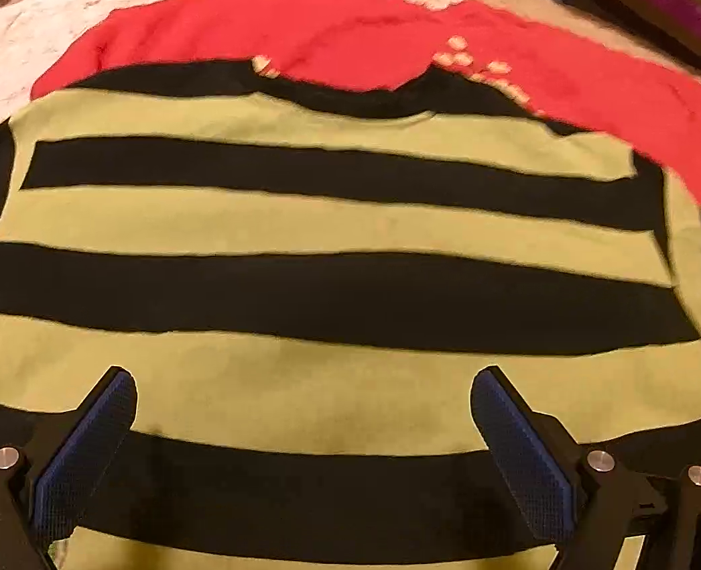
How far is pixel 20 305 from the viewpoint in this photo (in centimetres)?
14.4

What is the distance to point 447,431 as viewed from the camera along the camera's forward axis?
14.4cm

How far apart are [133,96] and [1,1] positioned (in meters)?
0.864

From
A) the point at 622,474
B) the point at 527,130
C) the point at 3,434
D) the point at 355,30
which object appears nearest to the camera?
the point at 622,474

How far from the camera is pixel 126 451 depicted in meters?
0.120

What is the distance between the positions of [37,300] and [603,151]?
346 mm

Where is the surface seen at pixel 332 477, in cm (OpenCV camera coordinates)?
(-0.5, 6.6, 13.2)

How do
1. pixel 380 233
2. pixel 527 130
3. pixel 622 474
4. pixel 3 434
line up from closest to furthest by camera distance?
pixel 622 474, pixel 3 434, pixel 380 233, pixel 527 130

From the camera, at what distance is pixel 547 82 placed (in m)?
0.301

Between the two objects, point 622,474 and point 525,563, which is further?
point 525,563

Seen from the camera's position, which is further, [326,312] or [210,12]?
[210,12]

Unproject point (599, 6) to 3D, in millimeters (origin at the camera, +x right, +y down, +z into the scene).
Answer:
(458, -468, 501)

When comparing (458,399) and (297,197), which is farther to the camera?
(297,197)

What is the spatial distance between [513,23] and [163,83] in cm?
36.5

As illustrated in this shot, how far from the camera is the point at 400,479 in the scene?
13.4cm

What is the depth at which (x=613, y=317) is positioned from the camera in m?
0.173

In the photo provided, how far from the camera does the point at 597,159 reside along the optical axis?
237mm

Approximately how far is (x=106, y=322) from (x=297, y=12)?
323mm

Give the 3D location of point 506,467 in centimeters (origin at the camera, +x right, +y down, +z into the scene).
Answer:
(4.0, 4.6, 9.2)

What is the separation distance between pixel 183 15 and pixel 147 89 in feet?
0.468

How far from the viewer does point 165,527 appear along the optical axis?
0.365ft

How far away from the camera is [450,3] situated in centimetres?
36.6

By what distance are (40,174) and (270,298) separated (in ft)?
0.552
